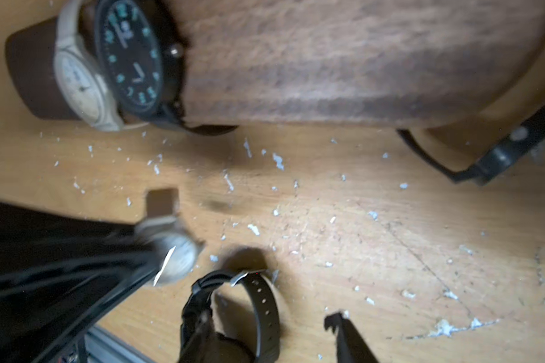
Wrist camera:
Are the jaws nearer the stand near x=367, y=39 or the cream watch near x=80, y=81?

The stand sits closer.

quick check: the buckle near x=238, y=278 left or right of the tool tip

Left.

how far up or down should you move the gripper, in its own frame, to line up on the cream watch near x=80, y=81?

You'd move 6.1 centimetres up.

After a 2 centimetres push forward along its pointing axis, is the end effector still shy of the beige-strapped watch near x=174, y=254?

Yes

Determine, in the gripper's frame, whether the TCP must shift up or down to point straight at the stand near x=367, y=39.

For pointing at the stand near x=367, y=39, the required vertical shift in the gripper's own frame is up.

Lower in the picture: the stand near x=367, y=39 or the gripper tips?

The gripper tips are lower in the picture.

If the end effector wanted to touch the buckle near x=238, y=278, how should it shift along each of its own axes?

It's 1.9 centimetres left, 5.5 centimetres down and 7.6 centimetres forward in the gripper's frame.

